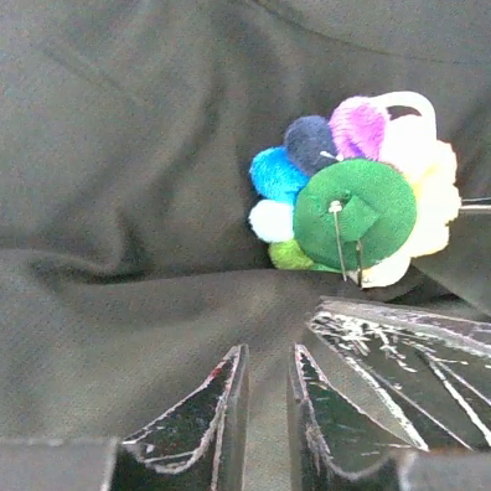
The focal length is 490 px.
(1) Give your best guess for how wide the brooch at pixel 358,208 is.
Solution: Approx. 6.9 centimetres.
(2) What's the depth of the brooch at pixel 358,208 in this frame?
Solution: Approx. 15.6 centimetres.
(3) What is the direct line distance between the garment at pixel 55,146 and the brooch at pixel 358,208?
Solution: Approx. 9.4 centimetres.
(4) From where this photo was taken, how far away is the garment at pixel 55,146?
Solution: Approx. 14.3 centimetres.
